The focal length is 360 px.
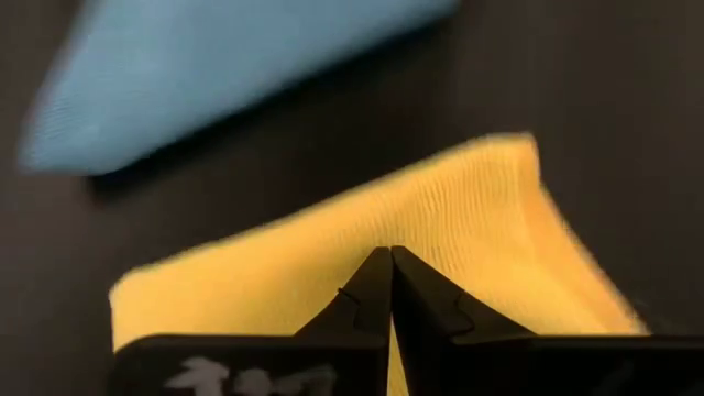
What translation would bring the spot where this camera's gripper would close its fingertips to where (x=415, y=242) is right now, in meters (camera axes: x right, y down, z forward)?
(0.010, -0.004, 0.012)

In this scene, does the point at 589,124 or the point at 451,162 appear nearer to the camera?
the point at 451,162

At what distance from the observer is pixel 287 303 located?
0.121m

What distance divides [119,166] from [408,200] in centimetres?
12.5

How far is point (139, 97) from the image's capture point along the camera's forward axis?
0.498 ft

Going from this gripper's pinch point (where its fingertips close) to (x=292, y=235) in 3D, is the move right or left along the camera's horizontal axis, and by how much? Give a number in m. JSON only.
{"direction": "left", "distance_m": 0.032}

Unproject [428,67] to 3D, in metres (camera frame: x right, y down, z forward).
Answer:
(0.036, -0.063, 0.170)

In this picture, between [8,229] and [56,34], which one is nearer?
[8,229]

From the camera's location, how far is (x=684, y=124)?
0.147 meters

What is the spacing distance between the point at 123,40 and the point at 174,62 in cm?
2.6

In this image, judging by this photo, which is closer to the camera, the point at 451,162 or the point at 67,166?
the point at 451,162

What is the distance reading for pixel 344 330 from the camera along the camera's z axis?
0.193 feet

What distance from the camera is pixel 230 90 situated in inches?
6.24

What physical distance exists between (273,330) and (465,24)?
169mm

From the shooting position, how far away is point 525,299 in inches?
4.57

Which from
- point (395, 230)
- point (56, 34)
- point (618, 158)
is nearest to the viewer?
point (395, 230)

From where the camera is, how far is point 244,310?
0.400 ft

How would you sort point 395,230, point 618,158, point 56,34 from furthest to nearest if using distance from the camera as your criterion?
1. point 56,34
2. point 618,158
3. point 395,230

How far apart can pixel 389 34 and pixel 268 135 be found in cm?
7.9

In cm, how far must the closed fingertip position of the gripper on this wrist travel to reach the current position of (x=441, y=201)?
2.9

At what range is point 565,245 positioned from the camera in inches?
4.88

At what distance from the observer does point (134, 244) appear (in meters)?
0.142

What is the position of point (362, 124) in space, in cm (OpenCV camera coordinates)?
(0.4, -3.3, 15.9)

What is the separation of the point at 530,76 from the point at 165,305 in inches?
7.06

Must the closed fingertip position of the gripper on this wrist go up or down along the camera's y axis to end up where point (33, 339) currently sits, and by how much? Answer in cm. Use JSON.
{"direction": "down", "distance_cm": 3.2}

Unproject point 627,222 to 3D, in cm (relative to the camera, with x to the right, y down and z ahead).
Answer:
(10.2, 0.8, 13.1)

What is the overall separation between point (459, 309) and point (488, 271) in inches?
2.36
